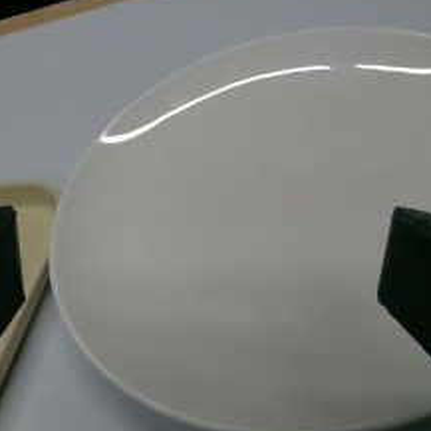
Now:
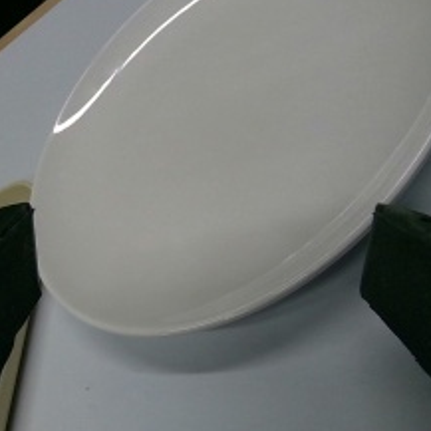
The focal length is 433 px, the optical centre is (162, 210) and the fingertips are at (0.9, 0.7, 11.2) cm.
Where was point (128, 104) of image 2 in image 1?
[188, 140]
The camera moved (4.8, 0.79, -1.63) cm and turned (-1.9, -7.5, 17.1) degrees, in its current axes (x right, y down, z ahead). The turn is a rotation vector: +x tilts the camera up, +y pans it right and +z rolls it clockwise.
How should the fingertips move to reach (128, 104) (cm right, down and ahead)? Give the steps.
Match in image 1: (188, 140)
Lens distortion: small
Without the rotation = (188, 140) rotated by (1.9, 7.5, -17.1) degrees = (221, 111)
Disparity in x = 221 − 128 = 93 px
Pixels from centre = 221 − 162 = 59 px
Depth = (focal length × move right − pixels from centre × move ahead) ÷ disparity = (433 × 4.8 − 59 × (-1.63)) ÷ 93 = (2078.4 − (-96.17)) ÷ 93 = 2174.57 ÷ 93 = 23.4 cm
Right of the camera = (x − centre x) × depth ÷ focal length = (128 − 162) × 23.4 ÷ 433 = -1.8 cm
Down from the camera = (y − centre y) × depth ÷ focal length = (104 − 210) × 23.4 ÷ 433 = -5.7 cm
Offset = (right, down, depth) − fingertips = (-1.8, -5.7, 23.4) − (0.9, 0.7, 11.2) = (-2.7, -6.4, 12.2) cm
Is that point where the fingertips would close? no
